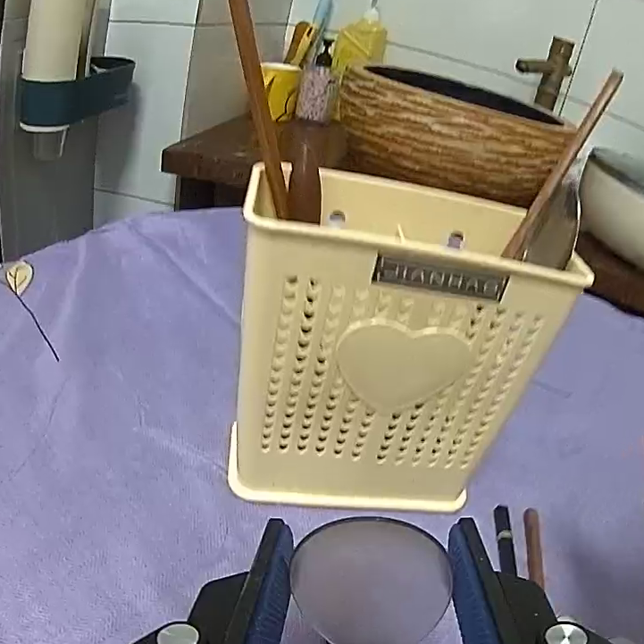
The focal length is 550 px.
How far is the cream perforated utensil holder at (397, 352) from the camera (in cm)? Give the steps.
Real size ≈ 12.9 cm
Edge pixels: (241, 333), (546, 350)
Size in the image = √((546 - 241)² + (350 - 333)²) = 305 px
Depth = focal length · real size / size in the image = 550 · 12.9 / 305 = 23.3 cm
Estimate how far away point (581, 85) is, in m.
0.921
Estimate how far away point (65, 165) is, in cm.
70.6
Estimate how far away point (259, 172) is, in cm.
21.7
